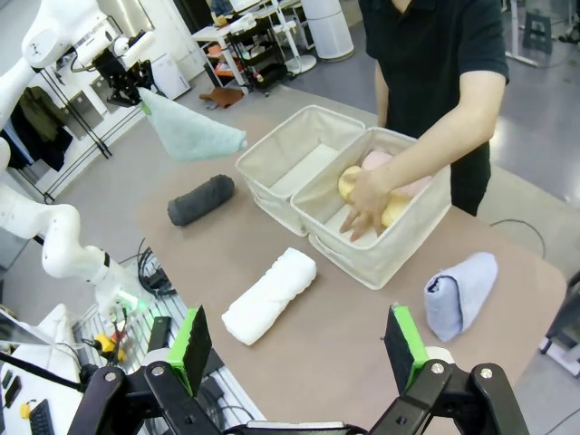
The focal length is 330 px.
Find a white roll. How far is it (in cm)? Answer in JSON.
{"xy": [250, 316], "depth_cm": 61.5}
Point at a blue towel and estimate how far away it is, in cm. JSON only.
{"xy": [456, 294], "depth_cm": 43.3}
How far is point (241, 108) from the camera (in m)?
3.135
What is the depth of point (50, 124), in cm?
311.7
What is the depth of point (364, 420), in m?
0.496
